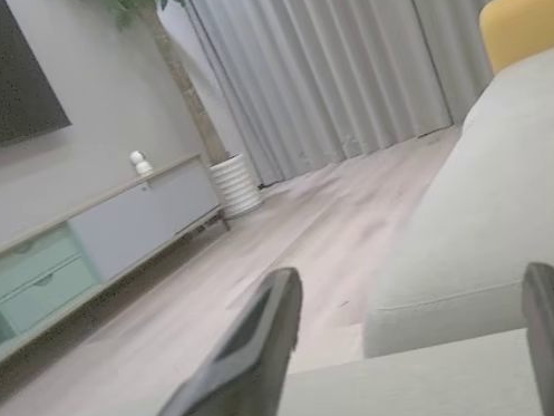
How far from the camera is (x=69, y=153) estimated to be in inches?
125.59

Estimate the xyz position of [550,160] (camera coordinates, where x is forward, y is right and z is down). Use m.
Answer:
(0.889, 0.471, -0.087)

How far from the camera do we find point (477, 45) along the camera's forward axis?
3.569m

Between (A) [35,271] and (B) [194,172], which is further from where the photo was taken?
(B) [194,172]

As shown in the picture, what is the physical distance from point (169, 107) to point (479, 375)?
3704 millimetres

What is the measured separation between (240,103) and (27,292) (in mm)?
2504

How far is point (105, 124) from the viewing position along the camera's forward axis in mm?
3449

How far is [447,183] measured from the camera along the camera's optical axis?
1060 mm

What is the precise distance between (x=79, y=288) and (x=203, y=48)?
2460mm

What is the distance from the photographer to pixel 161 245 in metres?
3.032

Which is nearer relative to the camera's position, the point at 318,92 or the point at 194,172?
the point at 194,172

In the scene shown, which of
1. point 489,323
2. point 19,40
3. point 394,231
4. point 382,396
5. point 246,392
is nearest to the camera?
point 246,392

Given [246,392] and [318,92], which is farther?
[318,92]

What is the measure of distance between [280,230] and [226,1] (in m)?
2.113

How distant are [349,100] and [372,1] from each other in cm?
71.2

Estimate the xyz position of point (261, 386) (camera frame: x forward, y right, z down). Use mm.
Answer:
(86, -2, 27)

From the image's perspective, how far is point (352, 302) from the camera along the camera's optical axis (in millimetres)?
1643

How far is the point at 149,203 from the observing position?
3.055m

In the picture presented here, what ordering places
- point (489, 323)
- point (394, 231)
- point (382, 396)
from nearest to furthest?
point (382, 396)
point (489, 323)
point (394, 231)

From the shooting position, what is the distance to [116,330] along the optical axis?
8.209 feet

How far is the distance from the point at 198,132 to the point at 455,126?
5.664 feet

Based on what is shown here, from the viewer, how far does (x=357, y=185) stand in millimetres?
3187

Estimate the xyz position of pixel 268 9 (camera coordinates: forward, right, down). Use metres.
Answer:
(4.137, -0.047, -1.426)
